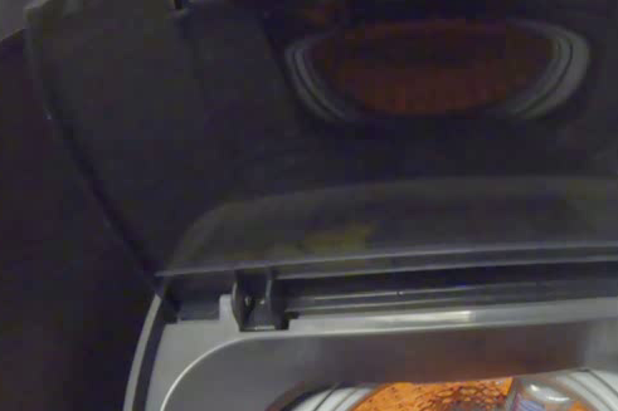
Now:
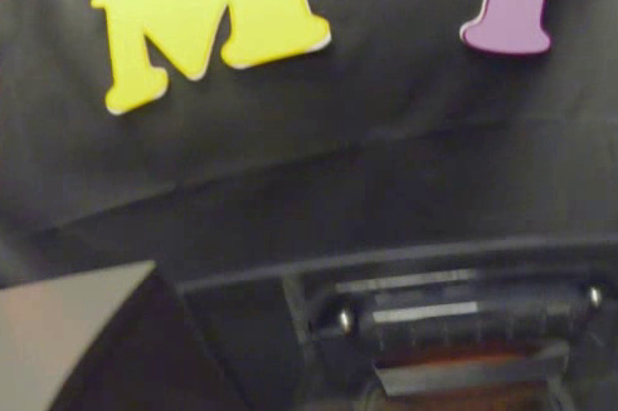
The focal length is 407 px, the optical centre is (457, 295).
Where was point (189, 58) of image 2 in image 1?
out of view
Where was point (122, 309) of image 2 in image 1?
moved
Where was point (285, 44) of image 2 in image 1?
out of view
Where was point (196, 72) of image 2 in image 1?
out of view
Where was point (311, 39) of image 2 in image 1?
out of view
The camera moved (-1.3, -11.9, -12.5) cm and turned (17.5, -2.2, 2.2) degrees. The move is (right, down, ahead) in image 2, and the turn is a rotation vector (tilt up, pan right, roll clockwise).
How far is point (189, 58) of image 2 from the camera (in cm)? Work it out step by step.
In image 1: out of view, so can't triangulate
Depth ≈ 35.9 cm
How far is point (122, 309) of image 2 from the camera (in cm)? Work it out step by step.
In image 1: it moved, so can't triangulate
Depth ≈ 21.6 cm
